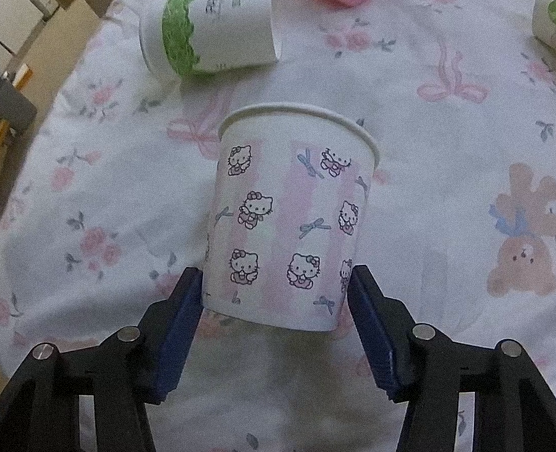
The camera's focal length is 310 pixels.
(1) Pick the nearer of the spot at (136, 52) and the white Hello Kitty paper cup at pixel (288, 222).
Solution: The white Hello Kitty paper cup at pixel (288, 222).
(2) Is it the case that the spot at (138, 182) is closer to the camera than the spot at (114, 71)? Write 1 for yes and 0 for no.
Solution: 1
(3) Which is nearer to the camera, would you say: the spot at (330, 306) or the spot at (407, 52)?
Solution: The spot at (330, 306).
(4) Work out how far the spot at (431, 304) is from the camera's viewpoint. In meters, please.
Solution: Approximately 0.129 meters.
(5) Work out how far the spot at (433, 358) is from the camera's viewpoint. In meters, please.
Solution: Approximately 0.067 meters.
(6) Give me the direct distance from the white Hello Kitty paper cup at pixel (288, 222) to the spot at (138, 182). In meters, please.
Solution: Approximately 0.126 meters.
